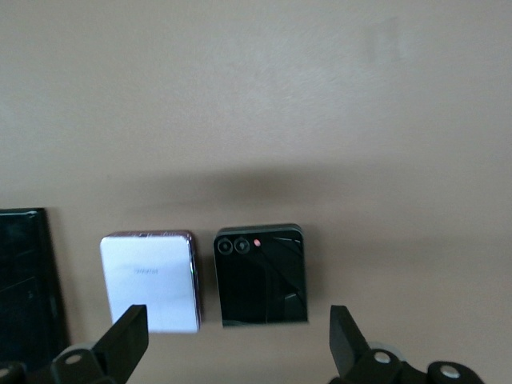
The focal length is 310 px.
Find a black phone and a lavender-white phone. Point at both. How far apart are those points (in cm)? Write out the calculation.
Black phone: at (262, 274), depth ≈ 24.3 cm
Lavender-white phone: at (150, 280), depth ≈ 25.0 cm
Difference across the image ≈ 9.1 cm
Depth difference = 25.0 - 24.3 = 0.7 cm
Straight-line distance = sqrt(difference across the image^2 + depth difference^2) = sqrt(9.1^2 + 0.7^2) = 9.1 cm
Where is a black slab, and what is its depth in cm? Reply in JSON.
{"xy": [28, 280], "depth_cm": 26.2}
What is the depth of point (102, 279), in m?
0.271
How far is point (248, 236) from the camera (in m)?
0.238
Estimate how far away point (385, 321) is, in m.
0.266
